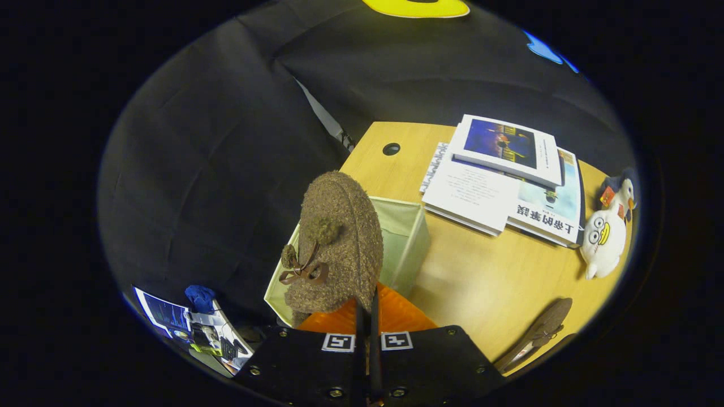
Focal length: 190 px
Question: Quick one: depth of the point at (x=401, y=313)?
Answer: 9.0 cm.

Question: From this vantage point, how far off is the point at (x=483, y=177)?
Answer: 29.9 cm.

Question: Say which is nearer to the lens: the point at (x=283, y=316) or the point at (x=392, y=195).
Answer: The point at (x=283, y=316).

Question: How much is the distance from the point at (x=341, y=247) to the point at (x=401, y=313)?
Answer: 6.1 cm.

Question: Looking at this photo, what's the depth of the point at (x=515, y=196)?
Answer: 25.4 cm.

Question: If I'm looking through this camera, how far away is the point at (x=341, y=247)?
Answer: 11.8 cm.

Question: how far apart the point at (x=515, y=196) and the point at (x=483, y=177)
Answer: 7.6 cm.

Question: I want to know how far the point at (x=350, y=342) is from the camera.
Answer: 6.0 cm.

